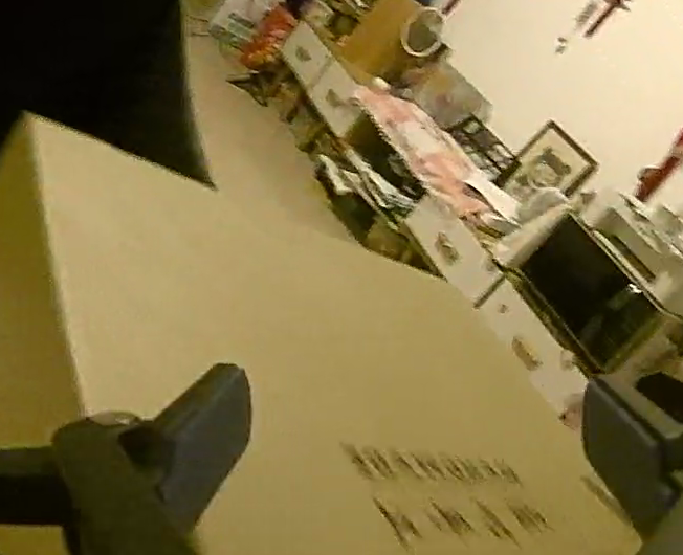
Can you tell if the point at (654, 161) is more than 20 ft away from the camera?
No

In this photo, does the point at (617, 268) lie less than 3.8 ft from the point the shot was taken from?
No

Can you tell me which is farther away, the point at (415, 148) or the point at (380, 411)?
The point at (415, 148)

